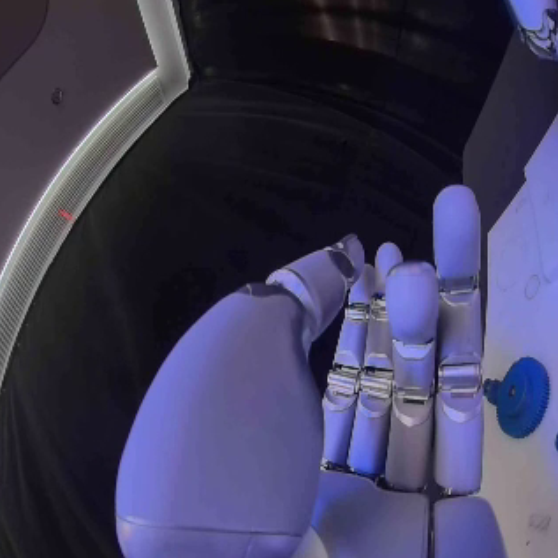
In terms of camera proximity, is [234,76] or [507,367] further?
[234,76]

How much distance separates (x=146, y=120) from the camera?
1.30 meters

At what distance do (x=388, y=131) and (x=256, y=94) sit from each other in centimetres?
67.6

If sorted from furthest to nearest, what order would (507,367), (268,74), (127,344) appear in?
(268,74), (127,344), (507,367)

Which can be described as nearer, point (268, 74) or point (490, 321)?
point (490, 321)

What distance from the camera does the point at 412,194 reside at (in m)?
0.77

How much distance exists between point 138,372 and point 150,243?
0.41 m

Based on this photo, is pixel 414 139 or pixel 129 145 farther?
pixel 129 145

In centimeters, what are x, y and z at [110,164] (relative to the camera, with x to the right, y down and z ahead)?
(-103.3, -59.7, 124.0)

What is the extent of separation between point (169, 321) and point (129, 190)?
0.70 meters

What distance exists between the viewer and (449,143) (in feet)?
2.83

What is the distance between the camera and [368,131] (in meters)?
0.92

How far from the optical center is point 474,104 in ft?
2.30

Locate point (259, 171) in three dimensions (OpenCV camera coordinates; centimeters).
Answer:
(-7.9, -34.0, 92.4)

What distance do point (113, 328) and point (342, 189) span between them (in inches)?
37.43

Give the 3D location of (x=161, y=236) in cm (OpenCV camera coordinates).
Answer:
(-47.4, -14.8, 91.2)

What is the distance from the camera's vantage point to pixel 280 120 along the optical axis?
1.02 meters

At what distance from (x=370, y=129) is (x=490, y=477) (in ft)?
3.44

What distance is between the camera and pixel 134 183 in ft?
3.61

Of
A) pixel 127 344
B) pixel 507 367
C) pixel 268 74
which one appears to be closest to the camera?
pixel 507 367

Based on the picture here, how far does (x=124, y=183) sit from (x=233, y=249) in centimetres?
82.2

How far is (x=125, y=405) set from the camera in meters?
0.68

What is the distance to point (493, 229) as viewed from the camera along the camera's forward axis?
0.29 meters
